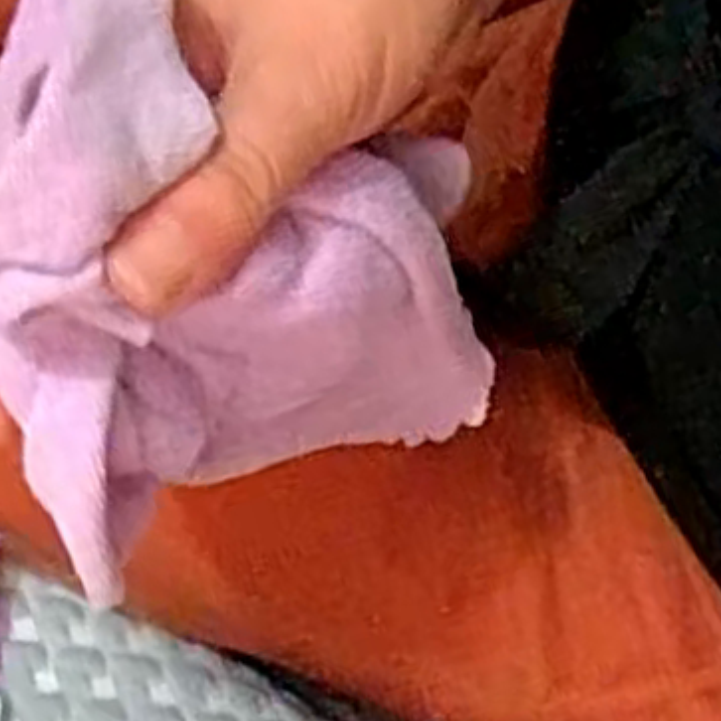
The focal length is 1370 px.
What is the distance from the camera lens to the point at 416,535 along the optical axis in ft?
1.296

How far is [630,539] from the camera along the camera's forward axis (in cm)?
39.8

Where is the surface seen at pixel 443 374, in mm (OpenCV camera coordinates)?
(19, 3, 317)

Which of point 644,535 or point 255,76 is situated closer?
point 255,76

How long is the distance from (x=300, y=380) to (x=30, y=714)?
16.2 centimetres

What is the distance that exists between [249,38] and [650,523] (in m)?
0.205

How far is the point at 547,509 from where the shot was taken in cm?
39.6

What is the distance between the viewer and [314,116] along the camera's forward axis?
0.829 feet

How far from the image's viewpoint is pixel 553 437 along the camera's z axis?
393 millimetres

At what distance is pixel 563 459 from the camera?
15.53 inches

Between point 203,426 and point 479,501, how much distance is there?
0.450 feet

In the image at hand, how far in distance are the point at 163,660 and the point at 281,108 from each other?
21.3 cm

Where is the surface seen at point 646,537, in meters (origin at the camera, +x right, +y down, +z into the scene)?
(0.081, 0.050, 0.399)

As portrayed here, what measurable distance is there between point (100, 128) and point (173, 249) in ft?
0.082

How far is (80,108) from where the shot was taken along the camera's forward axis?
224 millimetres

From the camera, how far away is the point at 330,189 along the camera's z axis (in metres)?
0.266

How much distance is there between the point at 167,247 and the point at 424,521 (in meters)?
0.178

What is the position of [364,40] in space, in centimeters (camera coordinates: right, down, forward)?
(0.1, -6.0, 25.7)

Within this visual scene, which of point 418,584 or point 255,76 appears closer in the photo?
point 255,76

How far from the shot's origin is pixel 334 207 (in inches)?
10.49

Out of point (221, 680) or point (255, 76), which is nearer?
point (255, 76)
